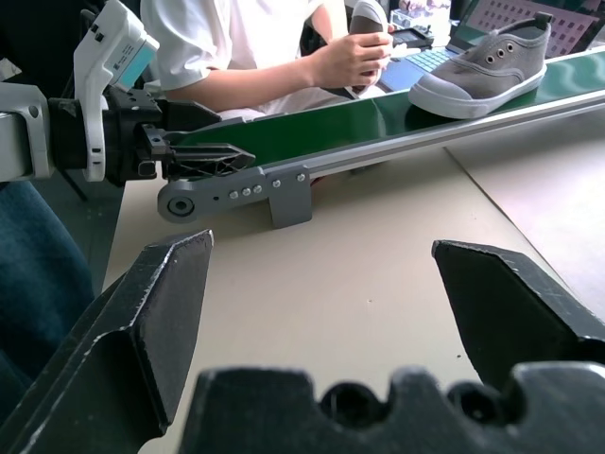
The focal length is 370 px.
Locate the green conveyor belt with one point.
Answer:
(312, 128)

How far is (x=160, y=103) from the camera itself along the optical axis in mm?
328

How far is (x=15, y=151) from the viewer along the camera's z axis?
8.43 inches

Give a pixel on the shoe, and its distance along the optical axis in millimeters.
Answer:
[482,68], 329 millimeters

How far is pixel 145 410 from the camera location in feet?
0.210

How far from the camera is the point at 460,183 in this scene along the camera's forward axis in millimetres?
377

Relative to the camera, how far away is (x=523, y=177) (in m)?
0.389

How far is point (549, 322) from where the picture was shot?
6.2 centimetres

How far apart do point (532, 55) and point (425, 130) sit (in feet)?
0.400

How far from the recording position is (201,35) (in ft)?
2.081

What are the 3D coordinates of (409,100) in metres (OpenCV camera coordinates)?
(0.107, -0.120, 0.356)

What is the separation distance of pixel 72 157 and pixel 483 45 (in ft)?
1.126

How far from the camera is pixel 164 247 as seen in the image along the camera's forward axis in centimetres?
7.8

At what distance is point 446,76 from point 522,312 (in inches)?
12.74

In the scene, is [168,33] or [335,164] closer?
[335,164]

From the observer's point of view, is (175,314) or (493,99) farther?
(493,99)

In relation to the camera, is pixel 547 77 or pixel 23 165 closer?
pixel 23 165

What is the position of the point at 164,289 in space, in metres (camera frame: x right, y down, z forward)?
(-0.024, 0.012, 0.068)

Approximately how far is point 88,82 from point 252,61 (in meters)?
0.581
